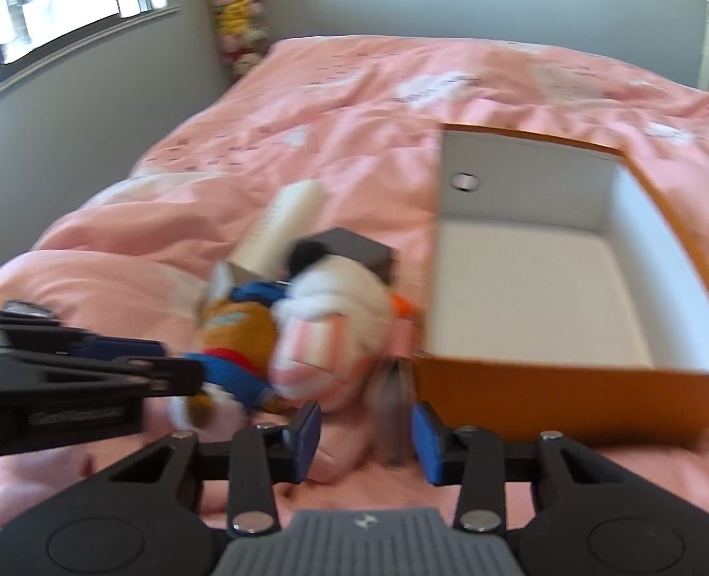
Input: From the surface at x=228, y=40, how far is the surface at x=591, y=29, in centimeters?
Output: It comes to 185.4 centimeters.
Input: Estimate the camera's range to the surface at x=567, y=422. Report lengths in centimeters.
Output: Roughly 18.9 centimeters.
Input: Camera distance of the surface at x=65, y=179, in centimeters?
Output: The depth is 113.8 centimeters.
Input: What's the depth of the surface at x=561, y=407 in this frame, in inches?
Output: 7.1 inches, roughly.
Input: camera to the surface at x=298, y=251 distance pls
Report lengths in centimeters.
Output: That's 26.1 centimeters.
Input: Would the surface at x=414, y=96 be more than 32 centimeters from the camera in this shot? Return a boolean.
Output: True
